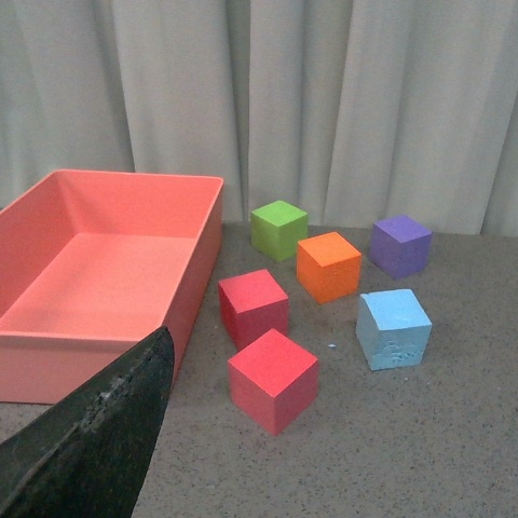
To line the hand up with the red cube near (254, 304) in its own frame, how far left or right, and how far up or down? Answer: 68 mm to the left, then 195 mm down
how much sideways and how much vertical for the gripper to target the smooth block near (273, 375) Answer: 42 mm to the left, then 203 mm down
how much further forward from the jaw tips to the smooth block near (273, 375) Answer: 198 mm
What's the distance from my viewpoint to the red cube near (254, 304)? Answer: 452 mm
